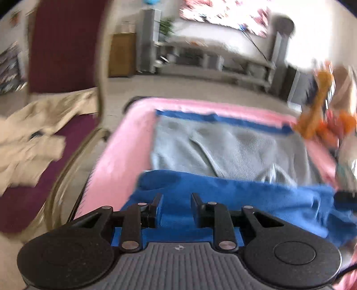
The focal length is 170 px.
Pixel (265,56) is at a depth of 186 cm.
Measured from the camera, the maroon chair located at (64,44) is 31 cm away.
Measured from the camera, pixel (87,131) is 33 cm away.
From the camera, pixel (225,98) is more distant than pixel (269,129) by 124 cm.
